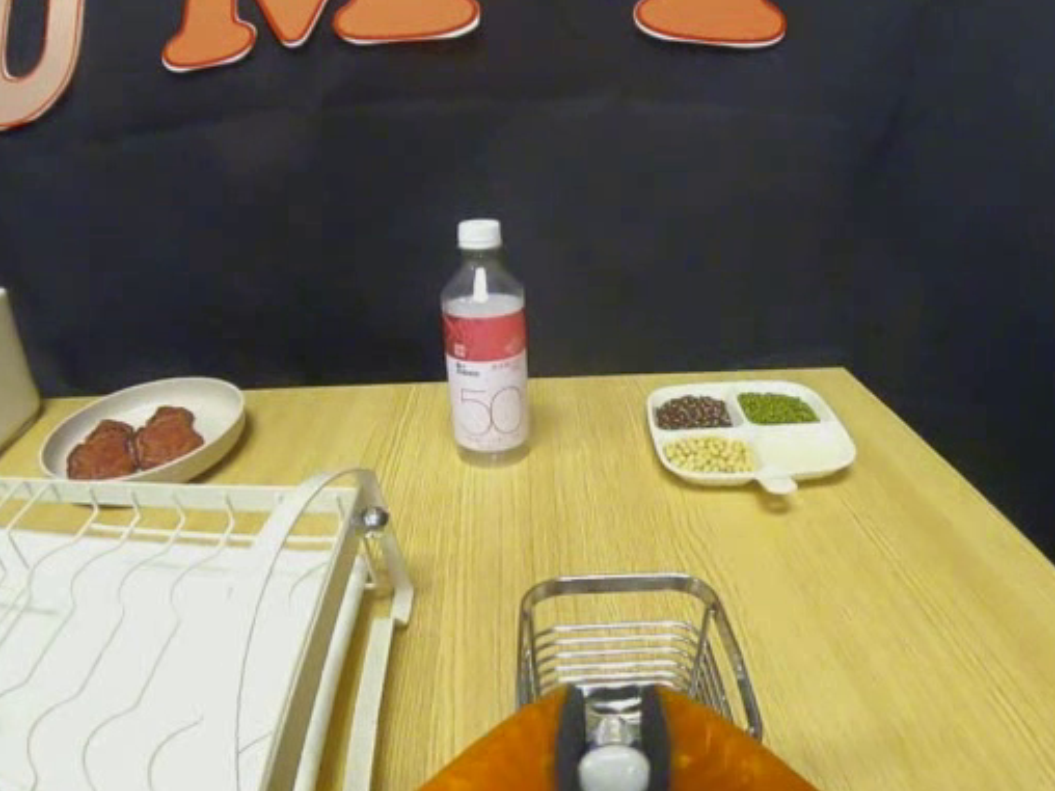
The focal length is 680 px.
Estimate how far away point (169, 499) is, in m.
0.319
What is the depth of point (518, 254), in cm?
63.8
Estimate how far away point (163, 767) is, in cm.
20.8
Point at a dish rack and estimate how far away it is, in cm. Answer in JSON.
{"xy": [65, 640], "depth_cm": 26.3}
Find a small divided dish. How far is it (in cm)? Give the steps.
Pixel: (796, 453)
Edge pixels: (651, 437), (850, 437)
Span in pixels = 850 - 651 = 199 px
True span ≈ 15.0 cm
Distance = focal length * true span / span in pixels = 680 * 15.0 / 199 = 51.3 cm
